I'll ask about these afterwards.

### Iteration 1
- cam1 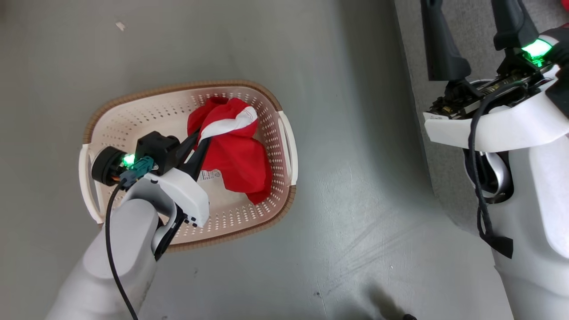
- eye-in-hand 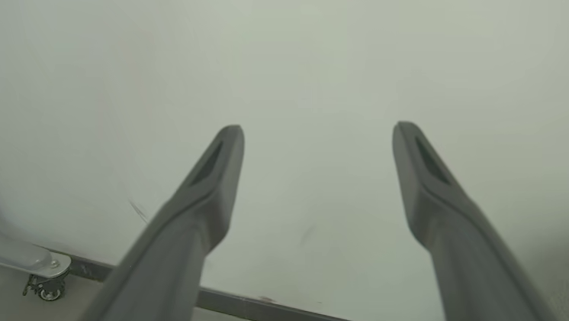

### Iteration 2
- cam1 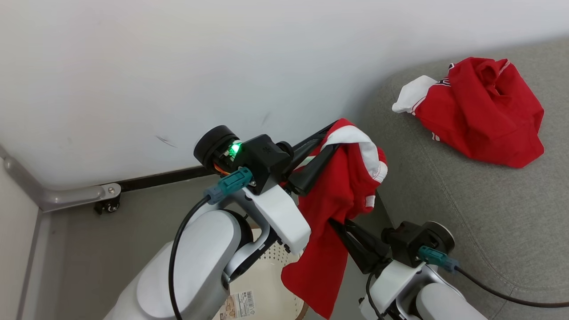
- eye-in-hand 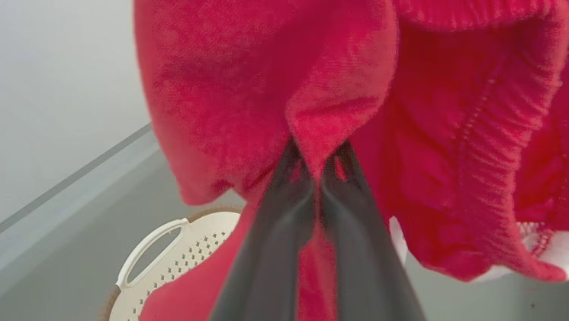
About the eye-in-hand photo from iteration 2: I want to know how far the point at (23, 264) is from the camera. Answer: 69.4 cm
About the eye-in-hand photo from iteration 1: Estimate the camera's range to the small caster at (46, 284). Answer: 65.7 cm

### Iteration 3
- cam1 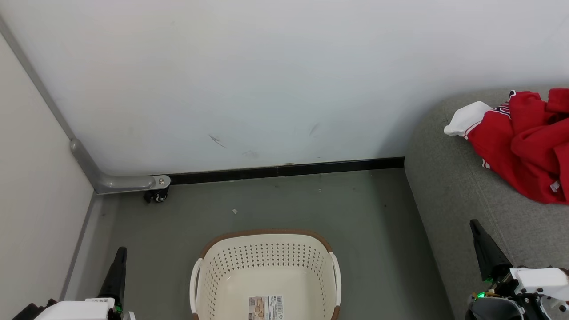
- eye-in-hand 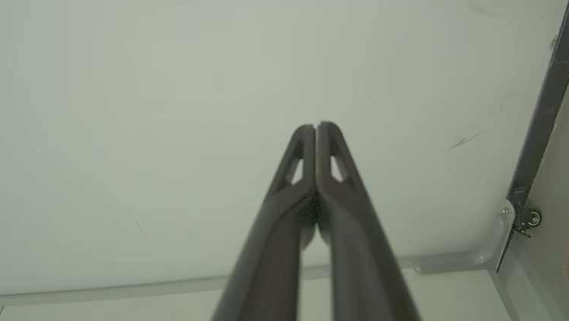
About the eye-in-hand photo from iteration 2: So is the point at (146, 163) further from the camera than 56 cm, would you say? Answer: Yes
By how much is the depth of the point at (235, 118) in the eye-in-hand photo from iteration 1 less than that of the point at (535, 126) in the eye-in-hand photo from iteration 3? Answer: 23.8 cm
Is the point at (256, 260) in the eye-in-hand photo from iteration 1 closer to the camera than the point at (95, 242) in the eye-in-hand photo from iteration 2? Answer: Yes
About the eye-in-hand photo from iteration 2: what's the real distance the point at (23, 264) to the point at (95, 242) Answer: 12.2 cm
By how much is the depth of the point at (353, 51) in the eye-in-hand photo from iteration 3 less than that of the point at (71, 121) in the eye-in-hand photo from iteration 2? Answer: 9.5 cm
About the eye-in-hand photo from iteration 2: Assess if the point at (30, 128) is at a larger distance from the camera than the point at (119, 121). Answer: No
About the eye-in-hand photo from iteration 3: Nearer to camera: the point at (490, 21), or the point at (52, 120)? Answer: The point at (490, 21)
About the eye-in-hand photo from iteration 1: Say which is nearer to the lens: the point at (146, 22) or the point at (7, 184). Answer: The point at (146, 22)
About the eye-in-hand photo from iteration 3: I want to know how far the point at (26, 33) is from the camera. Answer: 53.0 cm
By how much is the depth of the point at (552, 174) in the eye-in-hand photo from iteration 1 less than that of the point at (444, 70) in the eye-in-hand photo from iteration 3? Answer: 24.2 cm
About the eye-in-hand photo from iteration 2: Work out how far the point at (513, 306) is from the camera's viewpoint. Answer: 58.4 cm
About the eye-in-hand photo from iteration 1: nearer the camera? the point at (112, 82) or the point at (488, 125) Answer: The point at (488, 125)
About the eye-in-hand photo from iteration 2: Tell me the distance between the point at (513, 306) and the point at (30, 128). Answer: 81.0 cm
